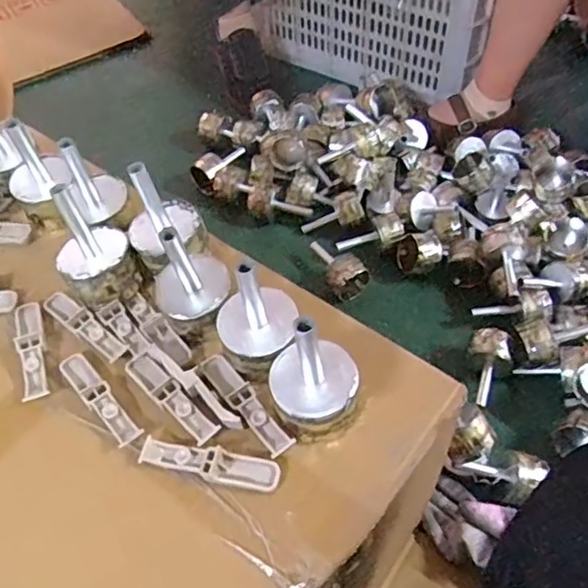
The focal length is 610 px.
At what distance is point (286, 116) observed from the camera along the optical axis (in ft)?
3.95

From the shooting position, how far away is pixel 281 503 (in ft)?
1.38

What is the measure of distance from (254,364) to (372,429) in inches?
3.91

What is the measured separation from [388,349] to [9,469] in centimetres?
29.9

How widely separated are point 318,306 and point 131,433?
0.582ft

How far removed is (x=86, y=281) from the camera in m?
0.50

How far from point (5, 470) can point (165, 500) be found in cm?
12.5

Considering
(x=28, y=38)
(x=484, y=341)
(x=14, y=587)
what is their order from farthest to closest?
(x=28, y=38) → (x=484, y=341) → (x=14, y=587)

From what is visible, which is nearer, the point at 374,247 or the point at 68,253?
the point at 68,253

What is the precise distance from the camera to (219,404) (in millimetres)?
453

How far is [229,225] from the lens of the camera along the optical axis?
1.09 meters

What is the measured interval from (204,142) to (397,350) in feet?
2.72

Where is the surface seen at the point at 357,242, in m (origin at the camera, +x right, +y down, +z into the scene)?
(0.103, -0.083, 1.002)

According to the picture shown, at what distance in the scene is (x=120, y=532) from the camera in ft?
1.39

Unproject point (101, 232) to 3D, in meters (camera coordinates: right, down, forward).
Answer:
(-0.166, -0.053, 0.530)

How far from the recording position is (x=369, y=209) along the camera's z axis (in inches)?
41.19

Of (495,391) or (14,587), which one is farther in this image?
(495,391)

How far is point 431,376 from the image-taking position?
1.530ft

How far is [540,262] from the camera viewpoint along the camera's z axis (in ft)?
3.12

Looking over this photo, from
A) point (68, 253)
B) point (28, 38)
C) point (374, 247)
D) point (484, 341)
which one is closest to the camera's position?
point (68, 253)

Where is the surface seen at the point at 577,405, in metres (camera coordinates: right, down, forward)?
(0.367, 0.145, 0.797)

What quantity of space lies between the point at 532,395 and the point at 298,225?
459mm

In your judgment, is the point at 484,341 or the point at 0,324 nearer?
the point at 0,324
